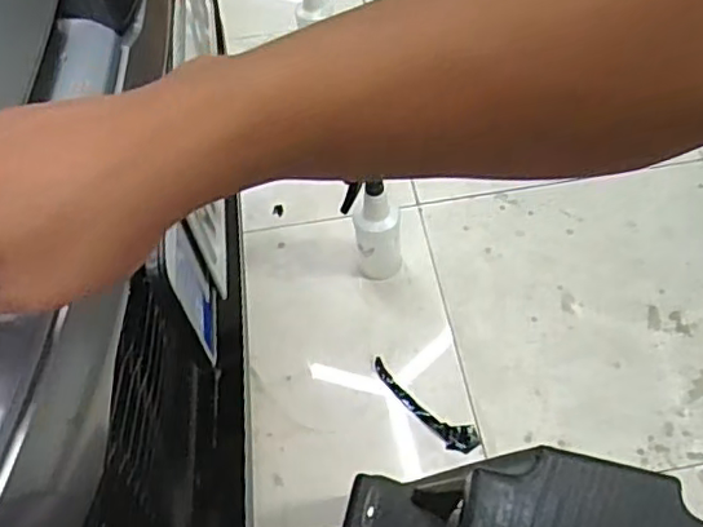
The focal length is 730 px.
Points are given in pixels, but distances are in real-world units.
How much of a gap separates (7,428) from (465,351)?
3.458 feet

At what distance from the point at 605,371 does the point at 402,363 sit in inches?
13.98

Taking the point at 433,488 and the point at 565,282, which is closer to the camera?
the point at 433,488

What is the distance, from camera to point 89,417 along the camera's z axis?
0.373 meters

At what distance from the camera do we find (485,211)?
141.9cm

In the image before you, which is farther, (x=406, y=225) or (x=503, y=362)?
(x=406, y=225)

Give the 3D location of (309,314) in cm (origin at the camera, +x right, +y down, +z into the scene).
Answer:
(-7.7, 9.3, 133.3)

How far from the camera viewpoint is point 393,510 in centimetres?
95.6

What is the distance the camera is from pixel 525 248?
1.396m

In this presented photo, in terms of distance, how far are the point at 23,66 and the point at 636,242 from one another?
1.239 meters

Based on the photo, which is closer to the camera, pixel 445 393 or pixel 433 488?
pixel 433 488

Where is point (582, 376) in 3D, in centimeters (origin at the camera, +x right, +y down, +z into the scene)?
(40.2, 19.7, 126.7)

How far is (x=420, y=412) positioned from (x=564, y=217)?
0.482 meters

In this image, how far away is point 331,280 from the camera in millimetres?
1457

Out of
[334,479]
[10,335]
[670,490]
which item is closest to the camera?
[10,335]

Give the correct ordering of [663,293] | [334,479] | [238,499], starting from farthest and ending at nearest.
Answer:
[663,293] → [334,479] → [238,499]

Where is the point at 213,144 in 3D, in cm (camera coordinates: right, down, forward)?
(-4.6, -4.0, 24.6)

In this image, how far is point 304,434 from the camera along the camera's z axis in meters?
1.227

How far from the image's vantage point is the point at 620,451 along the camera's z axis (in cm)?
117.6

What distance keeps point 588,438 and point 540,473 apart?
18.23 inches

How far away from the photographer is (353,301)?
1.363 metres

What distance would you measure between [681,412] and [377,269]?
57.7 centimetres

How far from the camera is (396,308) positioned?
1.360 meters
